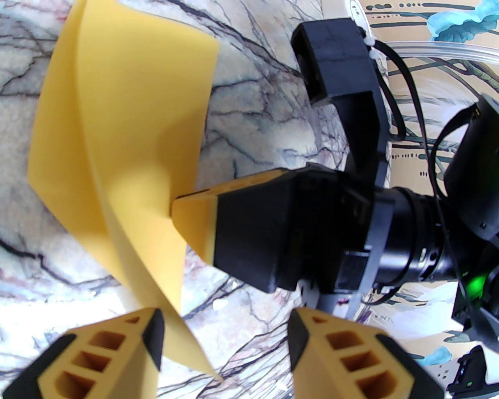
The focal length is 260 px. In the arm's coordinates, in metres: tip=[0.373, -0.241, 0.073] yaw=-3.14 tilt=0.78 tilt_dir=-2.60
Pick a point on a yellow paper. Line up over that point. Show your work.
Yellow paper: at (123, 104)
Where the gripper would land: (139, 263)
Offset right in the picture ≈ -0.008 m
Offset up in the picture ≈ 0.087 m
Picture right, in the arm's axes = (cos(yaw), sin(yaw)) = (cos(-3.14), sin(-3.14)) = (-1.000, -0.002)
Picture up, in the arm's axes = (-sin(yaw), cos(yaw)) = (0.002, -1.000)
Move = offset right × picture right + offset up × picture up = -0.008 × (-1.000, -0.002) + 0.087 × (0.002, -1.000) = (0.008, -0.087) m
Target = tip + move = (0.373, -0.241) + (0.008, -0.087) = (0.381, -0.328) m
Distance to move = √(0.008² + (-0.087)²) = 0.087 m
Lined up already (within 0.02 m)? 0.087 ≥ 0.02, so no
